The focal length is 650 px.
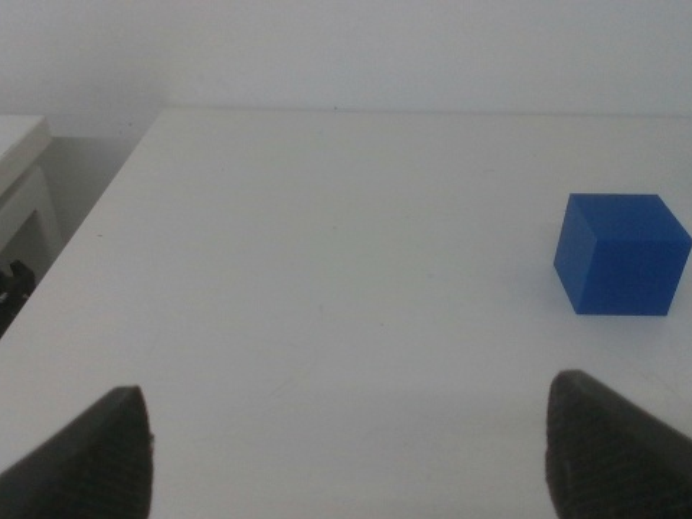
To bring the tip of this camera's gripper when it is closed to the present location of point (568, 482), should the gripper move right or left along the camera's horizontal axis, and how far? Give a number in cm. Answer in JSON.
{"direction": "right", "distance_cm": 3.4}

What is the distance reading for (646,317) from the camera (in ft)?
1.20

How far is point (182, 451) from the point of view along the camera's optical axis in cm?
28.6

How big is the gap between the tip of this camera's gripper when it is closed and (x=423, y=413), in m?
0.19

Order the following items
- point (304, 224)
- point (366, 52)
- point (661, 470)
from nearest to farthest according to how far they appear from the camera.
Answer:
point (661, 470)
point (304, 224)
point (366, 52)

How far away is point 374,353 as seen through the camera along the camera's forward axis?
1.115ft

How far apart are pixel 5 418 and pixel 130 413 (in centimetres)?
23.2

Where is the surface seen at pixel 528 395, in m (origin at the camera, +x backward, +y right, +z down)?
(-0.315, 0.088, 0.066)

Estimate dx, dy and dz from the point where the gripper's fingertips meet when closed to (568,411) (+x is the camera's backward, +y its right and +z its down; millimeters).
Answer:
(11, 34, -4)

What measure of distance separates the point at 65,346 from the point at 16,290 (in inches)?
6.07

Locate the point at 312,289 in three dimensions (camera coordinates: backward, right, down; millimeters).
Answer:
(-387, -20, 18)

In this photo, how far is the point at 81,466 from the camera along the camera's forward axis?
0.09 meters

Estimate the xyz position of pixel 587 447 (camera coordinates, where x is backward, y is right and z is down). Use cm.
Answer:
(-10.1, 3.7, 2.9)

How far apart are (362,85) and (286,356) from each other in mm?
349

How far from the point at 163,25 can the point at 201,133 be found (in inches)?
4.13

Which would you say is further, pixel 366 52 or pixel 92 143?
pixel 92 143

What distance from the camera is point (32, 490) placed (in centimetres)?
8.1

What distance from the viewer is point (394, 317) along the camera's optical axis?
36.4 centimetres

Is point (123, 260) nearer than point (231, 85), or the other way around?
point (123, 260)

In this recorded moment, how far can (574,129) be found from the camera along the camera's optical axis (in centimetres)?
58.9

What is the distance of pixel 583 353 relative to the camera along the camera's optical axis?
1.115 feet

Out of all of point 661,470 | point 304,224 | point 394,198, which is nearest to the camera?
point 661,470

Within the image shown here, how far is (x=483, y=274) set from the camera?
39.9 centimetres

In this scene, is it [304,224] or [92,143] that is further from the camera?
[92,143]

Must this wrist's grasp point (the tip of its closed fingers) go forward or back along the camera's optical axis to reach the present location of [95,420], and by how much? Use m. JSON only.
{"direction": "back", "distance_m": 0.019}

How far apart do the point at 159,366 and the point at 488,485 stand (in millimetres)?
169

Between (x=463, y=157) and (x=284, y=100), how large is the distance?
189 millimetres
